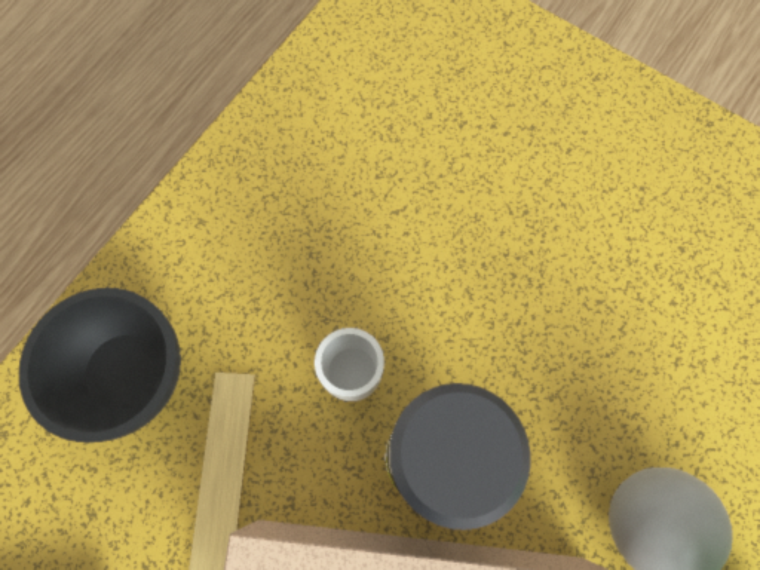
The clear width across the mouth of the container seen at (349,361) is 1.2 inches.
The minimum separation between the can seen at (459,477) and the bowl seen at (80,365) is 4.7 inches.
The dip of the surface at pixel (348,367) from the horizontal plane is 0 deg.
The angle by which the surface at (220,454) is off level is 0 deg.
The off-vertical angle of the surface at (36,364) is 7 deg.
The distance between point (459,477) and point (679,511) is 5.5 inches.
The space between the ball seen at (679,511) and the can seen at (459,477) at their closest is 2.8 inches.
